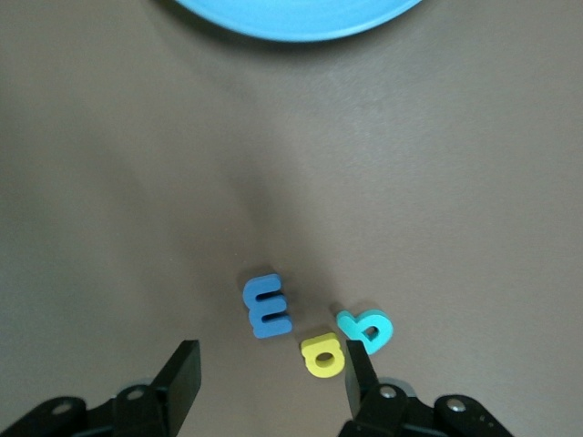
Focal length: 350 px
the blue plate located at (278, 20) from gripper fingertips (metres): 0.16
